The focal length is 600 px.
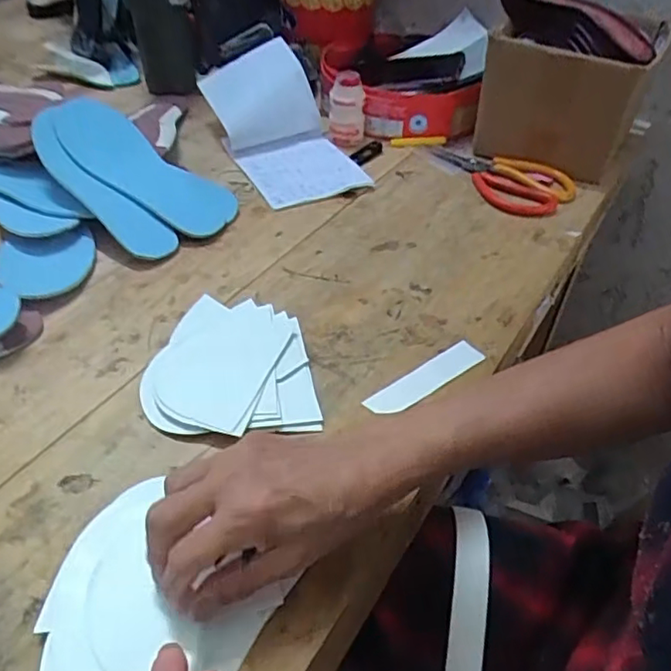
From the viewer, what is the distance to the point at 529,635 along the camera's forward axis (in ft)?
1.37

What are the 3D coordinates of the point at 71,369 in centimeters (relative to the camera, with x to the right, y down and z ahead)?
(-21.4, 2.8, 48.6)

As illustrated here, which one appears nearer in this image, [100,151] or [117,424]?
[117,424]

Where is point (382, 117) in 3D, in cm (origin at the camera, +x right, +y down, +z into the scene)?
(6.0, -28.1, 77.5)

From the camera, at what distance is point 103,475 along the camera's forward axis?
1.359 ft

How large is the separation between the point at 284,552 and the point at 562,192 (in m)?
0.55

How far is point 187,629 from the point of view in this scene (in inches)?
13.16

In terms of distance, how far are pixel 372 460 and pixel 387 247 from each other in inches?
12.73

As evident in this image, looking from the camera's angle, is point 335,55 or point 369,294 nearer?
point 369,294

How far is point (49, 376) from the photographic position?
479 millimetres

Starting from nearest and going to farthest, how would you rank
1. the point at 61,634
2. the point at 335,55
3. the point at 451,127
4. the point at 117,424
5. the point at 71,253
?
the point at 61,634 → the point at 117,424 → the point at 71,253 → the point at 451,127 → the point at 335,55

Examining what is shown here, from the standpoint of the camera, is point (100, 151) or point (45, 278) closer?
point (45, 278)

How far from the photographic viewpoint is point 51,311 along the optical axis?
0.53 meters

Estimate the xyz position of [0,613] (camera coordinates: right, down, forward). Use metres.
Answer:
(-0.194, 0.161, 0.347)

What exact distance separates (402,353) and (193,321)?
0.18 m

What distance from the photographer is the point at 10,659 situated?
33.0 cm

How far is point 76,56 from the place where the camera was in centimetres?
89.2

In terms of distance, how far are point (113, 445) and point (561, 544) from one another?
35.5 cm

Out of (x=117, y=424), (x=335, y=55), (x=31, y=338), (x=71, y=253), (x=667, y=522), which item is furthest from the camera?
(x=335, y=55)

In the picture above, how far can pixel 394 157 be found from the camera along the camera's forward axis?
0.76 m

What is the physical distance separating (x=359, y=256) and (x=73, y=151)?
1.024 feet

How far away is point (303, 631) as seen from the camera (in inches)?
13.51

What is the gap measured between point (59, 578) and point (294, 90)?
0.63m
